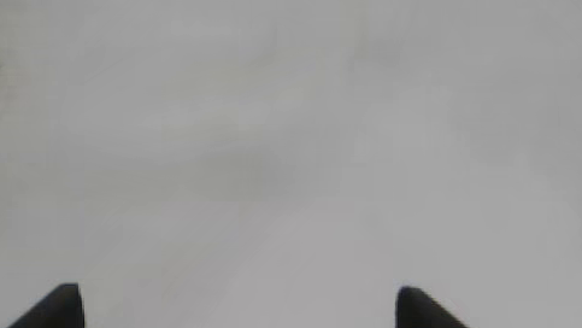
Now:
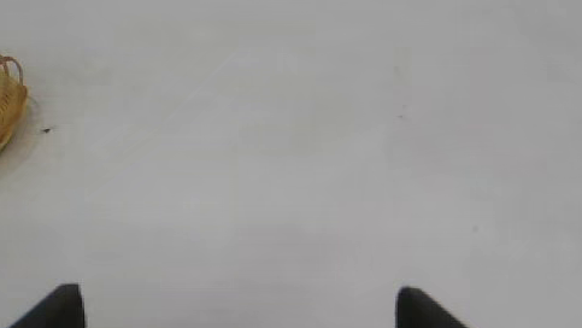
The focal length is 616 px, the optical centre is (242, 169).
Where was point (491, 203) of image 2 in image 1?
[443, 123]
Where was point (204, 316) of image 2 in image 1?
[176, 262]
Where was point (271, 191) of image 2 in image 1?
[230, 125]
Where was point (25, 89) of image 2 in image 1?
out of view
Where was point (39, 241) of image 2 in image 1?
[4, 197]
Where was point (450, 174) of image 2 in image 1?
[404, 94]
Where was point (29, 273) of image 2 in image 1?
[1, 231]
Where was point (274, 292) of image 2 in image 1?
[240, 233]
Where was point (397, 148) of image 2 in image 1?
[352, 69]
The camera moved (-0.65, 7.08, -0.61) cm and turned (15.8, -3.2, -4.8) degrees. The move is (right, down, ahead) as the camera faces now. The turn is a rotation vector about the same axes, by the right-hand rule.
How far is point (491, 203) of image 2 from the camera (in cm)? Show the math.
Same point in image 1: (443, 123)
Lens distortion: small
With the camera's turn undone = (443, 123) rotated by (-15.8, 3.2, 4.8) degrees = (483, 315)
Shift in y = 315 − 203 = 112 px
Pixels from centre = 315 − 169 = 146 px
Depth = (focal length × move down − pixels from centre × move ahead) / shift = (616 × 7.08 − 146 × (-0.61)) / 112 = (4361.28 − (-89.06)) / 112 = 4450.34 / 112 = 39.7 cm
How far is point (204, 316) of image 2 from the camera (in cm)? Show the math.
Same point in image 1: (176, 262)
Lens distortion: small
With the camera's turn undone = (176, 262) rotated by (-15.8, 3.2, 4.8) degrees = (191, 442)
Shift in y = 442 − 316 = 126 px
Pixels from centre = 442 − 169 = 273 px
Depth = (focal length × move down − pixels from centre × move ahead) / shift = (616 × 7.08 − 273 × (-0.61)) / 126 = (4361.28 − (-166.53)) / 126 = 4527.81 / 126 = 35.9 cm
